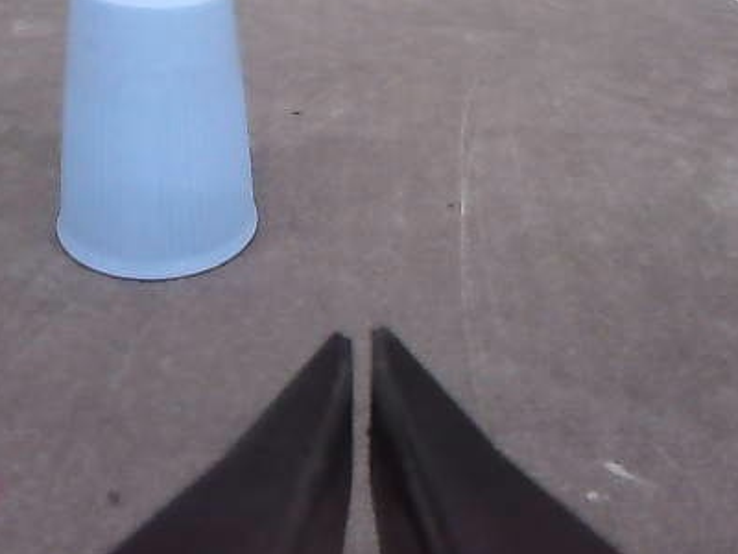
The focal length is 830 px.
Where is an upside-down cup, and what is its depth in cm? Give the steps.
Position in the image: (155, 115)
Edges: (63, 117), (246, 117)
Apparent size = 246 − 63 = 183 px
Real size ≈ 6.8 cm
Distance from the camera = focal length × real size ÷ apparent size = 830 × 6.8 ÷ 183 = 30.8 cm
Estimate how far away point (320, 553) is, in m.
0.087
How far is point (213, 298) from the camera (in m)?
0.321
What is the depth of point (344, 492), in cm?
10.8
